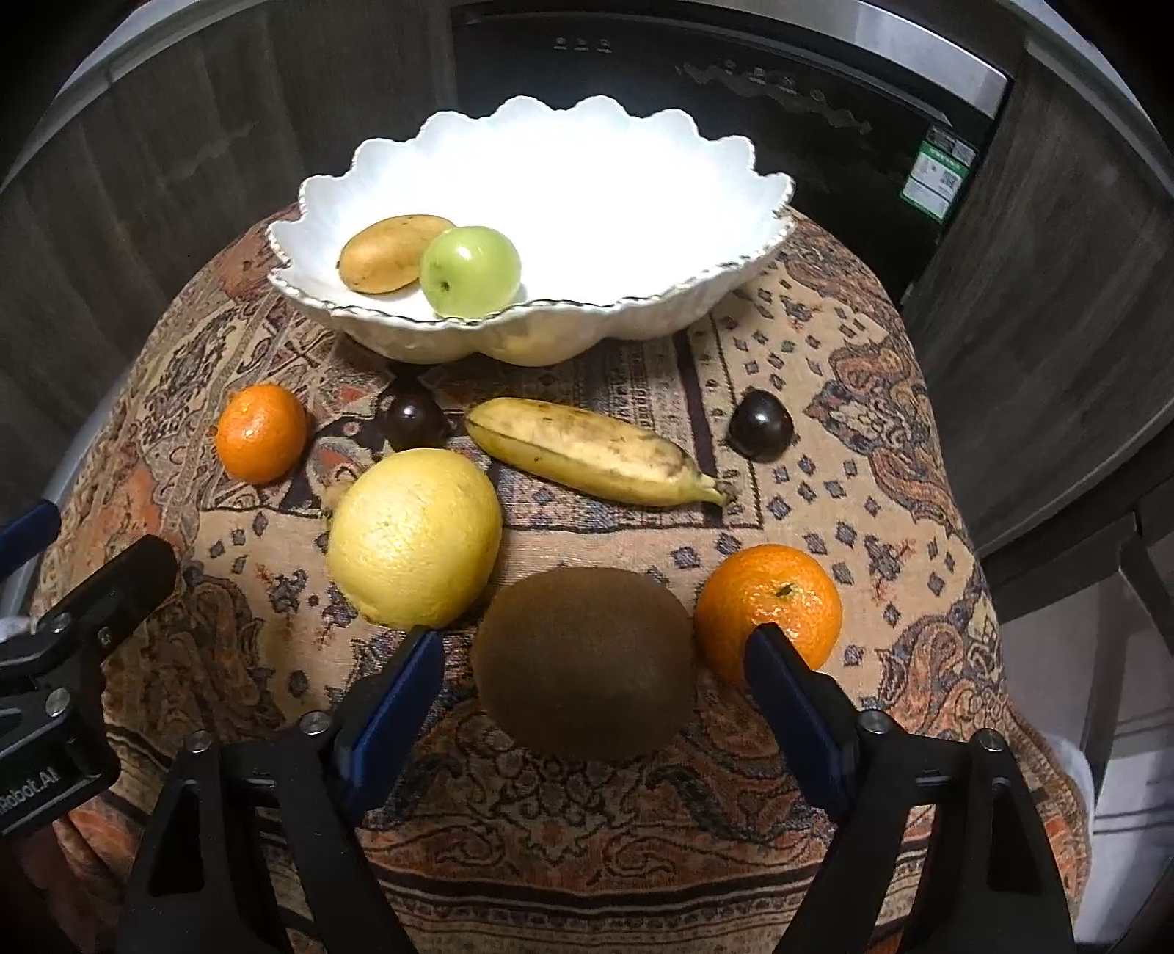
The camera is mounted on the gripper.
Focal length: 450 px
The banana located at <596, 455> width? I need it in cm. 3 cm
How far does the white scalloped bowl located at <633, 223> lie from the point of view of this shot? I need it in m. 0.25 m
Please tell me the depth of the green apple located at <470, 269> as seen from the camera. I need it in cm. 17 cm
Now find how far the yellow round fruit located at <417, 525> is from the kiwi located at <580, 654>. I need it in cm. 5 cm
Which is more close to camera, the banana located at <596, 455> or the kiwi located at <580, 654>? the kiwi
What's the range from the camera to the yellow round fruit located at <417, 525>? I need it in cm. 12 cm
